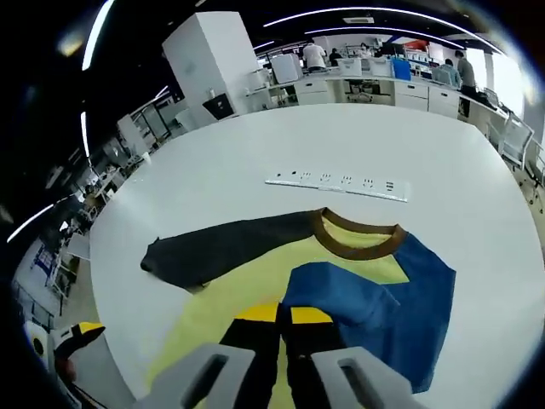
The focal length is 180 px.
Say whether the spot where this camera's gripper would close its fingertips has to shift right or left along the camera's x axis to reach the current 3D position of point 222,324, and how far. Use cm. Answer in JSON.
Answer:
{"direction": "left", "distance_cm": 9.0}

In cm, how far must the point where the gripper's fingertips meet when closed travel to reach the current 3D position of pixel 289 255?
12.2

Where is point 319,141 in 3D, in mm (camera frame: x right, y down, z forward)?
(108, -212, 452)

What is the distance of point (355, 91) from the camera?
3.039m

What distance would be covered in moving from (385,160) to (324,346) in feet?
1.274

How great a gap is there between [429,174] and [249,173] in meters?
0.423

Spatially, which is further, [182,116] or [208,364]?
[182,116]

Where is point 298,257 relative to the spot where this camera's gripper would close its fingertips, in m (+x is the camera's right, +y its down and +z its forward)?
(0.013, -0.002, 0.116)

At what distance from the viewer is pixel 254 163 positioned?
1.529 ft

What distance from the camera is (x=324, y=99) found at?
1.725 m

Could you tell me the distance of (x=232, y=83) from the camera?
198.8cm

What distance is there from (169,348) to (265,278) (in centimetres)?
20.5

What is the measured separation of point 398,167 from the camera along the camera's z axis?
1.007 feet

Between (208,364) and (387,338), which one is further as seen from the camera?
(387,338)

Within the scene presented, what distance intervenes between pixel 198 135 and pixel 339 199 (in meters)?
1.042

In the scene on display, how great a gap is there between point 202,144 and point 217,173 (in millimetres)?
431

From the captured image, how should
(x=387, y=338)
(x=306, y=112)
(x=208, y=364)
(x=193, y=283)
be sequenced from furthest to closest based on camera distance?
1. (x=306, y=112)
2. (x=193, y=283)
3. (x=387, y=338)
4. (x=208, y=364)

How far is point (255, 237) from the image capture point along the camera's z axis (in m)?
0.289

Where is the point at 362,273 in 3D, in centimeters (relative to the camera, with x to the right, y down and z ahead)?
(10.2, 6.8, 20.0)

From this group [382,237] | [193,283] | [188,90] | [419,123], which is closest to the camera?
[382,237]

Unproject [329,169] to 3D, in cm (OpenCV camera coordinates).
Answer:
(10.4, -10.5, 35.8)

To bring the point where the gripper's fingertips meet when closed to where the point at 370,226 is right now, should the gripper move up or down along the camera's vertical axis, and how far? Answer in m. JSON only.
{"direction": "up", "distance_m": 0.045}

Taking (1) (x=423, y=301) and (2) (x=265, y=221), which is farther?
(2) (x=265, y=221)

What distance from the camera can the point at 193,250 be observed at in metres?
0.310

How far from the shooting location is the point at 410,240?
201 mm

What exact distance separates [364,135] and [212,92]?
2.537 metres

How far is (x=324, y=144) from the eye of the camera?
434 mm
